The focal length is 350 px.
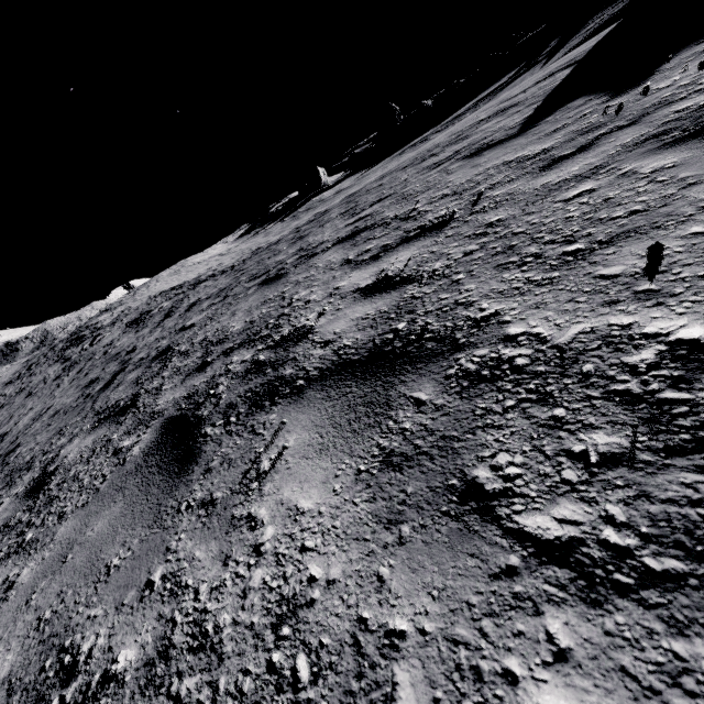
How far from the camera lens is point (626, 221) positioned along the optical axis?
1728mm

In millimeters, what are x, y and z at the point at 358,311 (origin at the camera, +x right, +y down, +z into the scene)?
(46, -305, 2676)

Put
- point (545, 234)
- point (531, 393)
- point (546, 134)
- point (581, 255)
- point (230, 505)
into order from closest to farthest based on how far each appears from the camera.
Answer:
point (531, 393) → point (230, 505) → point (581, 255) → point (545, 234) → point (546, 134)

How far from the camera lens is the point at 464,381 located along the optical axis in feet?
4.60

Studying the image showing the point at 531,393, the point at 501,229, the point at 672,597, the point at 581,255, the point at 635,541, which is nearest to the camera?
the point at 672,597

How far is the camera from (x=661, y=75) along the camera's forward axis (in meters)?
3.60

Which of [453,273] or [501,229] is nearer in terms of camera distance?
[453,273]

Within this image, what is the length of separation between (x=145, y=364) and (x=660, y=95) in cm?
771

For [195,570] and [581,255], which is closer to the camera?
[195,570]

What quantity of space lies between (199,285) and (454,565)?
1791cm

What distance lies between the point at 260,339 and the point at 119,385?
13.9 feet

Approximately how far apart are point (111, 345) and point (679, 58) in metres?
17.5

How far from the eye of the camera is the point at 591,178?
2.40 m

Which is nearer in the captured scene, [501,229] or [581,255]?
[581,255]

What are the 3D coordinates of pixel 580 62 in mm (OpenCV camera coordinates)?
(5400, -6858, 8328)

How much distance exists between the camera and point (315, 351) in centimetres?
248

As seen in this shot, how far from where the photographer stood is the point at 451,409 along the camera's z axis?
1312 mm

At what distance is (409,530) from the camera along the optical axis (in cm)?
101

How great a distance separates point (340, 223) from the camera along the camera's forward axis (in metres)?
7.60

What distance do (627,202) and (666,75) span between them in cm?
307

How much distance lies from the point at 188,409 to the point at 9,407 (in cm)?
1806

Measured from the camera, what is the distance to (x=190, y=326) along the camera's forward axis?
7301 mm

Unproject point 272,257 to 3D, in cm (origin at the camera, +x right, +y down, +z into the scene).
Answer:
(-221, -261, 977)
